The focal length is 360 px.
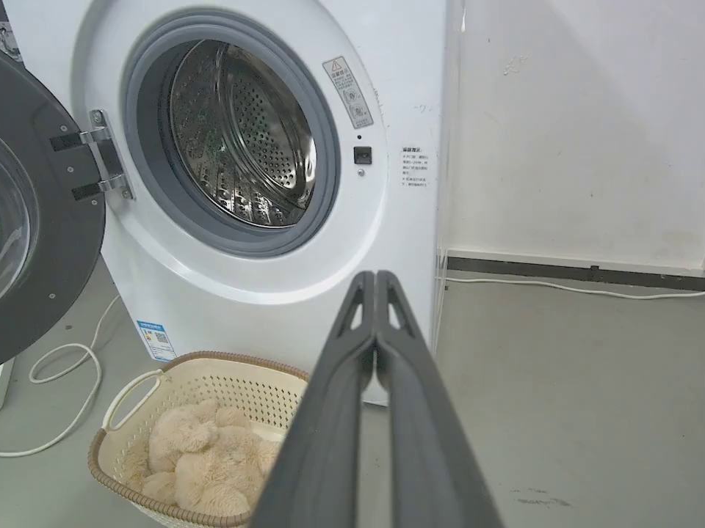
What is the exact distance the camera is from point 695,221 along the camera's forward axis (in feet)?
2.690

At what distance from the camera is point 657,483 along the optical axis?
1.716 feet

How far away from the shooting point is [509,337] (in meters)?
0.830

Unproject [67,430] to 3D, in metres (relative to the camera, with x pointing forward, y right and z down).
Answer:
(0.701, -0.551, 0.324)

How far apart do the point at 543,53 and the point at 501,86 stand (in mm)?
103

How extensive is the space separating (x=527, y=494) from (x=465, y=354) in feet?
0.992

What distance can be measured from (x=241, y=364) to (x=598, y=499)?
0.598 meters

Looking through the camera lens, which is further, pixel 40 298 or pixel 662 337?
pixel 662 337

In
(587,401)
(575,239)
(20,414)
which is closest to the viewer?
(587,401)

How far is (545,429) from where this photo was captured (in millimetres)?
626

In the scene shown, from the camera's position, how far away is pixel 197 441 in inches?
20.29

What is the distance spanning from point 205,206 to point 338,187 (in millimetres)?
280

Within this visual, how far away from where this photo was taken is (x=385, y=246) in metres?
0.482

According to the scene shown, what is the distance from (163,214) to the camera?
1.983 ft

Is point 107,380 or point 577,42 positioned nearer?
point 577,42

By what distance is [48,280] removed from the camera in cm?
53.5

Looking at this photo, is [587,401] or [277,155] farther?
[277,155]

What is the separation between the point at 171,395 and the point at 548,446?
25.49 inches

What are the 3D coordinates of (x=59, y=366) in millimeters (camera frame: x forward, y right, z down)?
(869, -701, 245)

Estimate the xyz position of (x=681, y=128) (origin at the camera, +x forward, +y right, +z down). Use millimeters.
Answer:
(739, 722, -298)

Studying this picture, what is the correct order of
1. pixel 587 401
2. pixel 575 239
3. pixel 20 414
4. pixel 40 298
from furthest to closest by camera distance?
pixel 575 239 → pixel 20 414 → pixel 587 401 → pixel 40 298

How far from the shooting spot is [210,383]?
65.8 cm

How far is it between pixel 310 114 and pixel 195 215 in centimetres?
28.6
